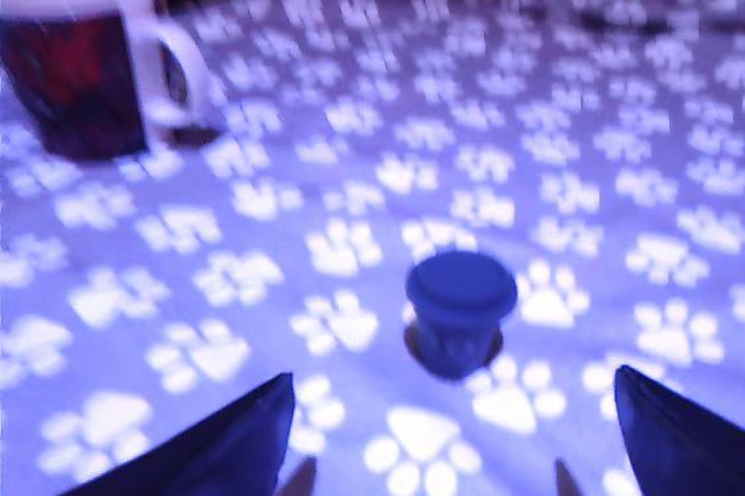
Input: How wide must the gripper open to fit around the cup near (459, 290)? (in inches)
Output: roughly 1.2 inches
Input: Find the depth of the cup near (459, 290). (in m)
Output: roughly 0.185 meters
